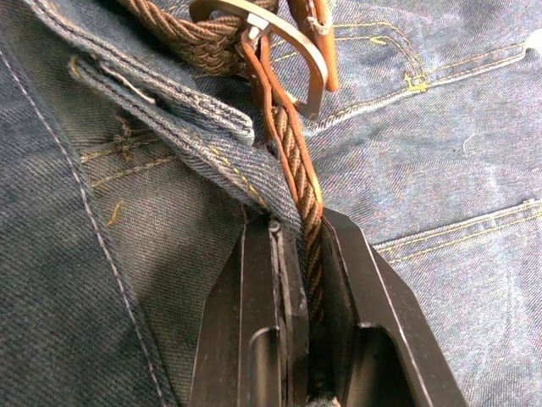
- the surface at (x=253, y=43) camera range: 0.088 meters.
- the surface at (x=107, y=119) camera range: 0.097 meters.
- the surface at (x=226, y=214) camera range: 0.099 meters.
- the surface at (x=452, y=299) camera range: 0.114 meters.
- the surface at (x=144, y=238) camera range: 0.091 meters.
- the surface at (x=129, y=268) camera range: 0.087 meters.
